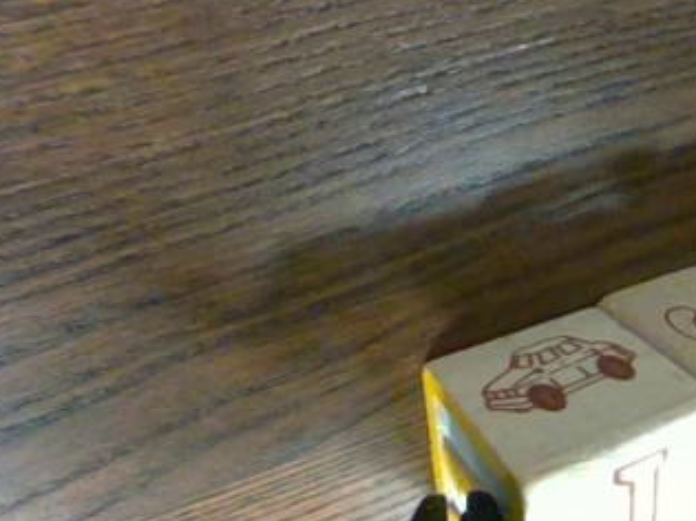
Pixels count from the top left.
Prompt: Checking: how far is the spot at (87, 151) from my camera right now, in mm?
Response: 82 mm

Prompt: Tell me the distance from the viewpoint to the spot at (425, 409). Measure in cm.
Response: 11.0 cm

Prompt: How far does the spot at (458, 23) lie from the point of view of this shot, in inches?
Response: 3.5 in

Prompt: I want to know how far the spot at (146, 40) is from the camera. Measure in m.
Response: 0.080 m

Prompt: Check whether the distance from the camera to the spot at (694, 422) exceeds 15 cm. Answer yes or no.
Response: no

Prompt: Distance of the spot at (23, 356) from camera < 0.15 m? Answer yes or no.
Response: yes

